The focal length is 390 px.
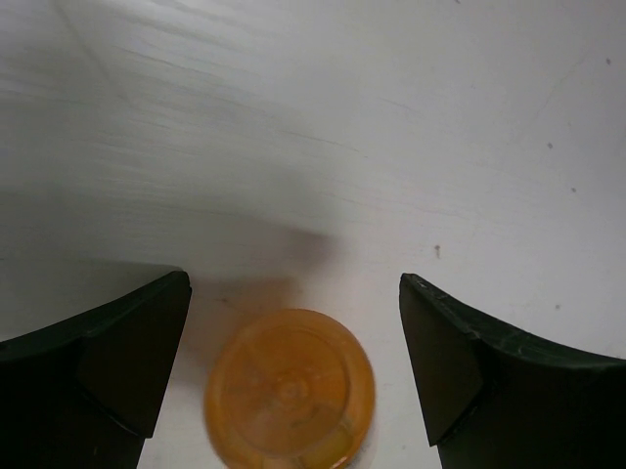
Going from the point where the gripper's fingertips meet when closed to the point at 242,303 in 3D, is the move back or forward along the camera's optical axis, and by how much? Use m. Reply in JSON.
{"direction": "forward", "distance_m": 0.020}

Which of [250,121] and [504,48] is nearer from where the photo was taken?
[250,121]

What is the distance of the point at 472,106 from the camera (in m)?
0.18

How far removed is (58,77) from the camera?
0.10m

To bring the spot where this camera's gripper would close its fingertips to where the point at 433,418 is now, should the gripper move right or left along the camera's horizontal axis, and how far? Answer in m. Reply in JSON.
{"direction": "right", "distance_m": 0.042}

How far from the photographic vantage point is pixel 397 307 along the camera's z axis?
0.23 m

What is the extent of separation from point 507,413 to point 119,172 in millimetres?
121

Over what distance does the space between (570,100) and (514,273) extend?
12.1 centimetres

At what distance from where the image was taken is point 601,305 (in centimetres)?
40.2

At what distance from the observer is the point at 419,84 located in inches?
6.37

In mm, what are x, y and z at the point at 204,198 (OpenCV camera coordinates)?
(-36, -14, 139)

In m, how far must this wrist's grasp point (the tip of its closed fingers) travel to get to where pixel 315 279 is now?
0.04

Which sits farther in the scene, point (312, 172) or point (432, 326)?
point (312, 172)

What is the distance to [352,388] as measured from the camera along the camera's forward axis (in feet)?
0.41

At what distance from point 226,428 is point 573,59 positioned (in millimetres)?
243

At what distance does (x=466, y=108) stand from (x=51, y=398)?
0.19 meters

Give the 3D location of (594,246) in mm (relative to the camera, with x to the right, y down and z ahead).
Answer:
(247, 7, 325)

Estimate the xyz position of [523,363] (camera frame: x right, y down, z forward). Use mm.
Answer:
(36, 21, 63)

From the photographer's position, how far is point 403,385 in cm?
27.4

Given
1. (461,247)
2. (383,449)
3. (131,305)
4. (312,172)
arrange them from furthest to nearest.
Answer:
(383,449), (461,247), (312,172), (131,305)

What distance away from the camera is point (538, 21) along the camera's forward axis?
0.583 feet

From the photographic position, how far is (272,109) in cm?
13.6

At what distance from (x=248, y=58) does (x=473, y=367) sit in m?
0.11

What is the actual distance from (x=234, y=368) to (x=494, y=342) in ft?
0.28

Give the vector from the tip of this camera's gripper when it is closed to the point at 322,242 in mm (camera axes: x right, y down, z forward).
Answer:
(13, -15, 26)

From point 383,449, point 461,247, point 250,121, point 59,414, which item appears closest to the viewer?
point 59,414

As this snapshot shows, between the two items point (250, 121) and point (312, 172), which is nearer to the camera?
point (250, 121)
